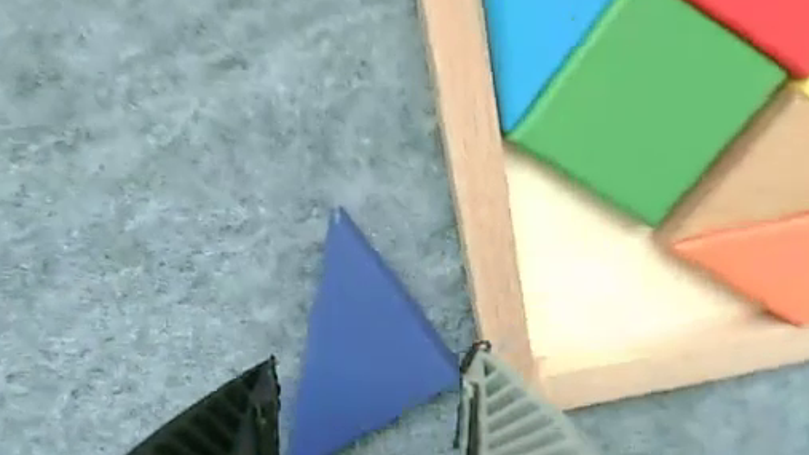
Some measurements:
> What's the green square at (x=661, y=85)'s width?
That'd be about 0.033 m.
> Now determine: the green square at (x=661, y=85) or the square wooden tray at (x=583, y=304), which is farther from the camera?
The square wooden tray lies farther out.
